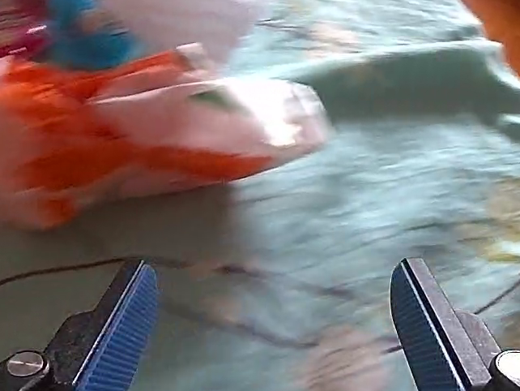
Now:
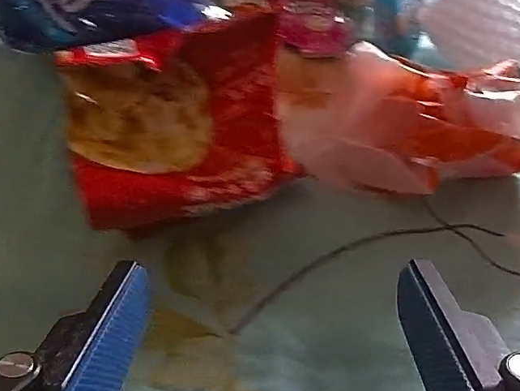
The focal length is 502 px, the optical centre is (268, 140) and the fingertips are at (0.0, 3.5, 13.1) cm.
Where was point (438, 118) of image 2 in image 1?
[62, 134]
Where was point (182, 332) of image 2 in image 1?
out of view
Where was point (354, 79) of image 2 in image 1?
out of view
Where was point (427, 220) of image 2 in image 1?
[80, 254]
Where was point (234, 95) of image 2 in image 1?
out of view
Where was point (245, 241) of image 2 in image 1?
out of view
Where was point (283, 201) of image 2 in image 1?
out of view
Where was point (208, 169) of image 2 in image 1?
out of view
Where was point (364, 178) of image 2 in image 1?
out of view
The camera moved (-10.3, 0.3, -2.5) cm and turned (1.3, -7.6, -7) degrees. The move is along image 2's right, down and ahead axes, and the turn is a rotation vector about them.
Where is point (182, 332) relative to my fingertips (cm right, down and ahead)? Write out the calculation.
Same point in image 1: out of view, so can't triangulate
Depth by eye ≈ 13.4 cm
Right of the camera ≈ -2.4 cm
Down from the camera ≈ 5.4 cm
From the fingertips = (right, down, depth) - fingertips = (-2.4, 5.4, 13.4) - (0.0, 3.5, 13.1) = (-2.4, 1.9, 0.3) cm
Between the fingers? no
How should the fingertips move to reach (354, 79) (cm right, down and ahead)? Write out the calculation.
Same point in image 1: out of view, so can't triangulate
Depth by eye ≈ 17.4 cm
Right of the camera = (x - centre x) * depth / focal length = (354 - 268) * 17.4 / 502 = 3.0 cm
Down from the camera = (y - centre y) * depth / focal length = (79 - 140) * 17.4 / 502 = -2.1 cm
From the fingertips = (right, down, depth) - fingertips = (3.0, -2.1, 17.4) - (0.0, 3.5, 13.1) = (3.0, -5.6, 4.3) cm
Between the fingers? no
